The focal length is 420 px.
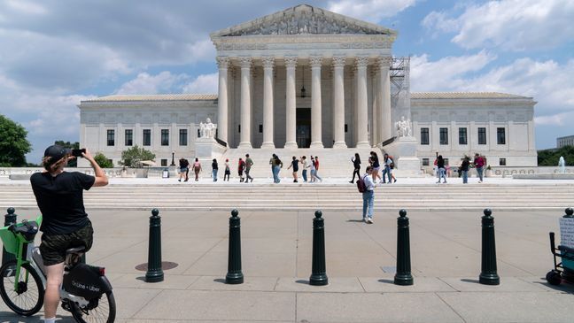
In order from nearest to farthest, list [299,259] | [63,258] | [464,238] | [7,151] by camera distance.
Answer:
[63,258] → [299,259] → [464,238] → [7,151]

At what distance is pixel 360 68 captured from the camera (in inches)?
1890

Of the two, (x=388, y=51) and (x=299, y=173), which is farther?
(x=388, y=51)

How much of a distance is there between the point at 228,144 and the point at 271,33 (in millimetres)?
13908

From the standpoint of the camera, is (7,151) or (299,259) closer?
(299,259)

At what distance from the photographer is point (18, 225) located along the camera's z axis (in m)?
5.16

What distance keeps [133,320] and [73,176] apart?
190 centimetres

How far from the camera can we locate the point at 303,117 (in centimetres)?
5750

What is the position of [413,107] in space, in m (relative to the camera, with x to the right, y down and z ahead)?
(19.97, -8.55, 66.56)

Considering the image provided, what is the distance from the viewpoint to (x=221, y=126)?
4872 centimetres

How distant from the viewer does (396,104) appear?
5959cm

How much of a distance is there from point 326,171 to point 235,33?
20.7 metres

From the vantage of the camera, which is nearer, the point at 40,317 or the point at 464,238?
the point at 40,317

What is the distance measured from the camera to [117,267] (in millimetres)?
7770

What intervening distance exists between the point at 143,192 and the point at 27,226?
1623 centimetres

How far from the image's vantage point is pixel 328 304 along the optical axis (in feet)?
18.6

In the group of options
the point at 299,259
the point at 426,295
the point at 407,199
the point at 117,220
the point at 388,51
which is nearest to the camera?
the point at 426,295

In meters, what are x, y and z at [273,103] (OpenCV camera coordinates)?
(-1.65, -6.93, 50.62)

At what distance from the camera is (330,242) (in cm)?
1032

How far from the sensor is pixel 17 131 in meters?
70.4

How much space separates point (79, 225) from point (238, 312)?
220 centimetres

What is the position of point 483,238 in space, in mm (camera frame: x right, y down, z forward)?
(3078, 1209, 6602)

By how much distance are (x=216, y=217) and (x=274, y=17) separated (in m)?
37.9
